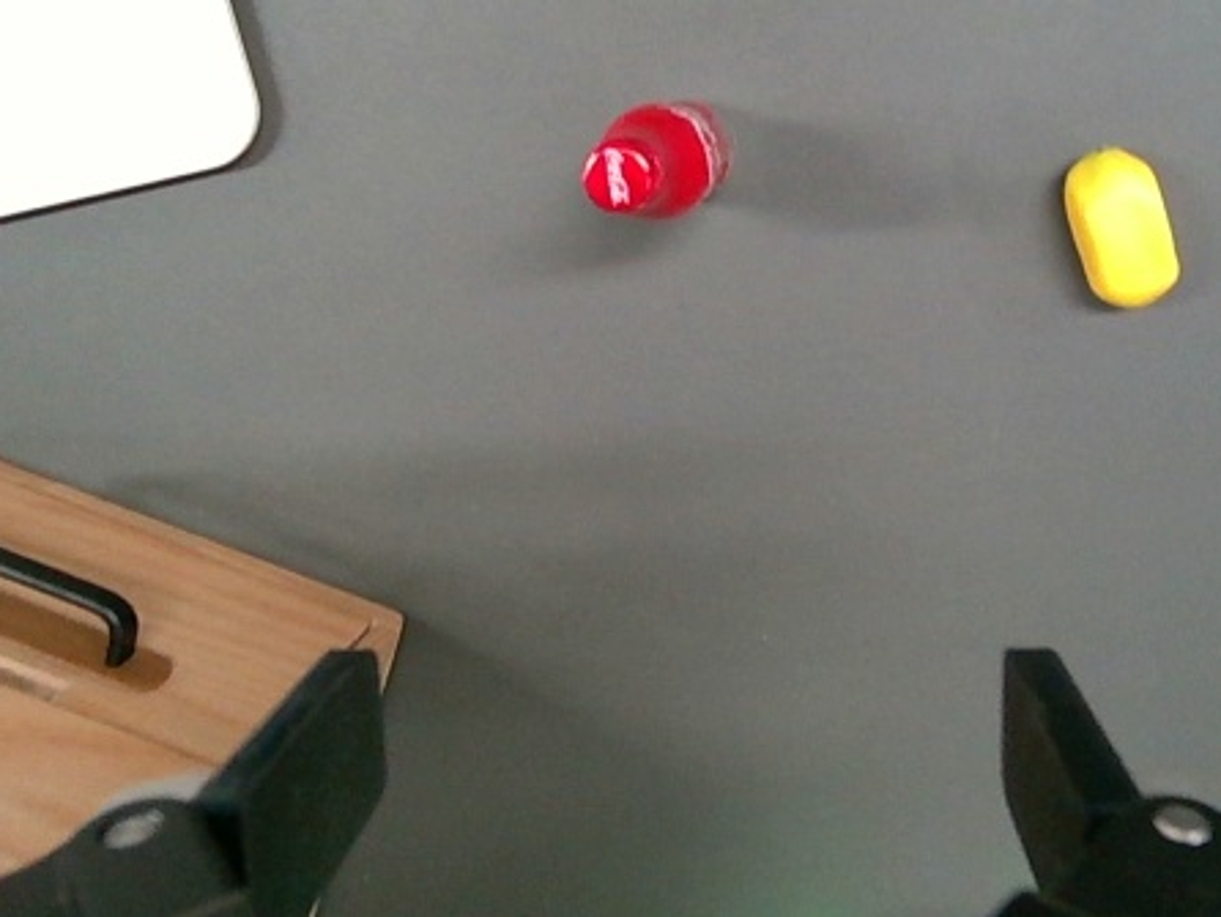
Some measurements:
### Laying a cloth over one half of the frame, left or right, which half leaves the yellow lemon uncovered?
Left.

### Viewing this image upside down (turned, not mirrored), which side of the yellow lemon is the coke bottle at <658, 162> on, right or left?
Right.

